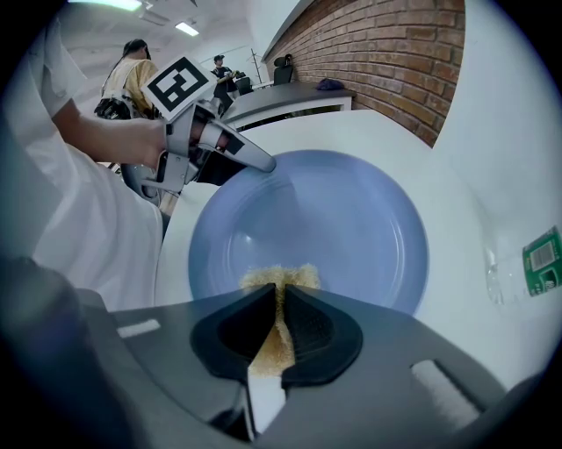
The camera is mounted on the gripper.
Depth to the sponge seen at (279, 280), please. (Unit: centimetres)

11.3cm.

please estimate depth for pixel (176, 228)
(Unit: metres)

0.223m.

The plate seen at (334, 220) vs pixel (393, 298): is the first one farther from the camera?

Yes.

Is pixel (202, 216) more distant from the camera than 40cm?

No.

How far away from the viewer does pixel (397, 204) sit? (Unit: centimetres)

12.3cm.

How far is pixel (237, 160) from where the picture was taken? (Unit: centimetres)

15.9cm.

